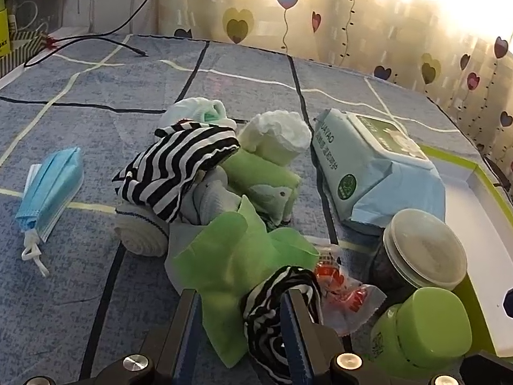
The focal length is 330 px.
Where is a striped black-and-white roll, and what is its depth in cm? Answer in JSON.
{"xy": [155, 181], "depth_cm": 18.0}
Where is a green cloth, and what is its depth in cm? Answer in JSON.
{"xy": [271, 186], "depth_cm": 23.7}
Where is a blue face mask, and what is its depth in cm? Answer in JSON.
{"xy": [54, 181], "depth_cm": 22.1}
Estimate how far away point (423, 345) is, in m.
0.148
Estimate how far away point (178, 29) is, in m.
0.564
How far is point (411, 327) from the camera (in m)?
0.158
